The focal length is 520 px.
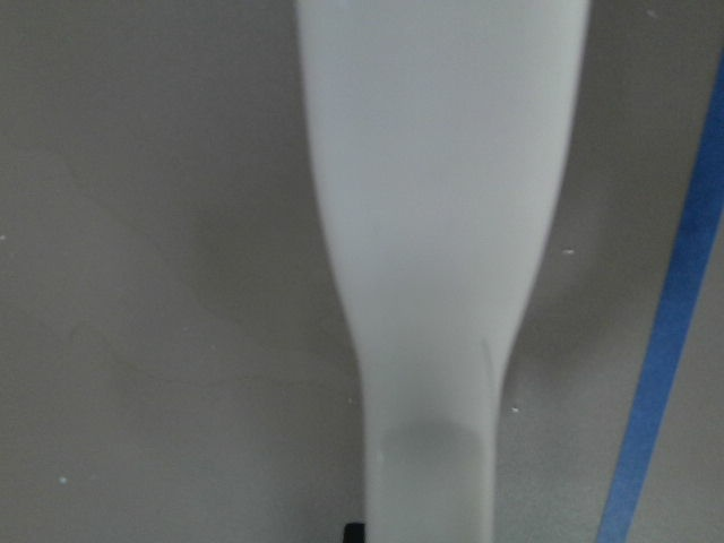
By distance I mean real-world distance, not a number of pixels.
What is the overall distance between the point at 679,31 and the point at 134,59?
136mm

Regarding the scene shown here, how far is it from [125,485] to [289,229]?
13.0 centimetres

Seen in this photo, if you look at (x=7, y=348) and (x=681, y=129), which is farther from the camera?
(x=7, y=348)

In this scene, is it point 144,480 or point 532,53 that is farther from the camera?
point 144,480

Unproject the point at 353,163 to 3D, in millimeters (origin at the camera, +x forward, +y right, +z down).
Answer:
(134, -3, -27)

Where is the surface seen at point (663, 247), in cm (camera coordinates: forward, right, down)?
(14.3, 8.2, -0.6)

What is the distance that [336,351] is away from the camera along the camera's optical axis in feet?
0.551

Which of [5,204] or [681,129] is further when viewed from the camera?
[5,204]

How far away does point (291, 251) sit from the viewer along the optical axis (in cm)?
15.6

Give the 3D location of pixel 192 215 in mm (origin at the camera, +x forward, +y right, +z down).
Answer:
(154, -50, -16)

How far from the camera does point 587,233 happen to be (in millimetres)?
144

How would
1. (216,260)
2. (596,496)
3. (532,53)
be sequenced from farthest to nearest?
(596,496), (216,260), (532,53)

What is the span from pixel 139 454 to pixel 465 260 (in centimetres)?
14.4

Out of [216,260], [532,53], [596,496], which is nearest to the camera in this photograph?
[532,53]

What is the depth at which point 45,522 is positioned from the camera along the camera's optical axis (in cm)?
21.8

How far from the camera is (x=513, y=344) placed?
159 mm

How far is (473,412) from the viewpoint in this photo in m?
0.154

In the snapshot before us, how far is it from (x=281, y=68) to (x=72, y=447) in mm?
162

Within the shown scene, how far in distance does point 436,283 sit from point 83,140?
0.108m

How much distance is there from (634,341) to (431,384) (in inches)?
2.46

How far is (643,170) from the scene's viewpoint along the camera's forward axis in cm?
13.5

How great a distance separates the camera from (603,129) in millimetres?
132

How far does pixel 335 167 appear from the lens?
0.451 feet
